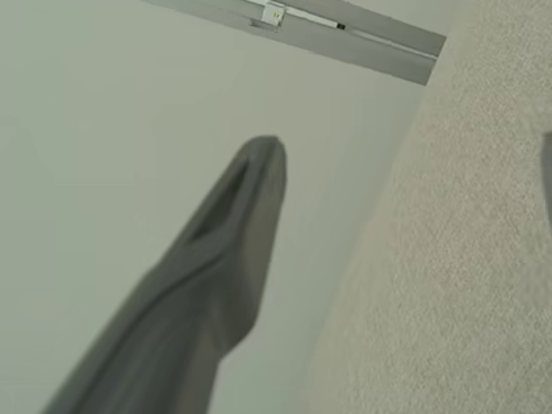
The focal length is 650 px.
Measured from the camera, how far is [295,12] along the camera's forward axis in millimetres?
797

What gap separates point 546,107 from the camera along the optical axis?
0.294m

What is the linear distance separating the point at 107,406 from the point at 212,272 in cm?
2.0

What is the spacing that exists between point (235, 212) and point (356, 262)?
1.598ft

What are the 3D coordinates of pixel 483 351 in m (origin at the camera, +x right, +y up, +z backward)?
(0.098, -0.069, -0.307)

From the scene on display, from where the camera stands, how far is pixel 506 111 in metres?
0.333

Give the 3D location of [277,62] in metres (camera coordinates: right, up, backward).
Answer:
(0.002, 0.186, -0.829)

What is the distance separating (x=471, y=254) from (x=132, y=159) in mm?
646

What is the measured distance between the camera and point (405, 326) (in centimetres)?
40.4

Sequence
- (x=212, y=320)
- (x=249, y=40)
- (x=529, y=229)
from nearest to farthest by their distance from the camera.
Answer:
(x=212, y=320)
(x=529, y=229)
(x=249, y=40)

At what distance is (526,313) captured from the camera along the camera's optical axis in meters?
0.278

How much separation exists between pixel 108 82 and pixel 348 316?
48.4cm

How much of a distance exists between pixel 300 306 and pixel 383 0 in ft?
1.613

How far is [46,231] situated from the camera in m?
0.970

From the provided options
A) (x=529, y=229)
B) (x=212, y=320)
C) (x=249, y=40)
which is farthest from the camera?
(x=249, y=40)

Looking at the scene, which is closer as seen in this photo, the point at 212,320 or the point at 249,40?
the point at 212,320

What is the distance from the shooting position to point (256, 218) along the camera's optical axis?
95 millimetres

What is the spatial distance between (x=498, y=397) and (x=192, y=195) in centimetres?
68.5

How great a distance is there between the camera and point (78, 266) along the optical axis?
999 mm

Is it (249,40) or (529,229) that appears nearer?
(529,229)

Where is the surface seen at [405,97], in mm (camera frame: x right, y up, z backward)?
(174, 145, -848)

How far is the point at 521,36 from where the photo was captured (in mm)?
337
